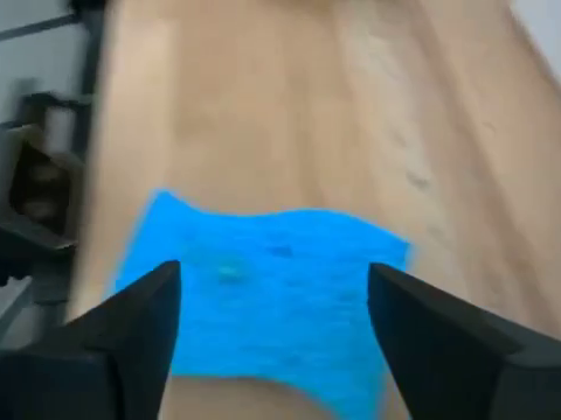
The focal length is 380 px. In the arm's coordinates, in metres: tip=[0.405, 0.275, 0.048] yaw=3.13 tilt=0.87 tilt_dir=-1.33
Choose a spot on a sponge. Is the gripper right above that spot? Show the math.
Sponge: at (261, 327)
Where the gripper would land: (298, 309)
Error right in the picture ≈ -0.014 m
Error up in the picture ≈ -0.005 m
Picture right, in the arm's axes = (cos(yaw), sin(yaw)) = (cos(3.13), sin(3.13)) = (-1.000, 0.012)
Picture up, in the arm's axes = (-sin(yaw), cos(yaw)) = (-0.012, -1.000)
Move = error right * picture right + error up * picture up = -0.014 * (-1.000, 0.012) + (-0.005) * (-0.012, -1.000) = (0.014, 0.005) m
Goal = tip + move = (0.405, 0.275) + (0.014, 0.005) = (0.419, 0.280) m
Distance to move = sqrt(0.014^2 + 0.005^2) = 0.015 m
Lined up (within 0.02 m)? 0.015 < 0.02, so yes
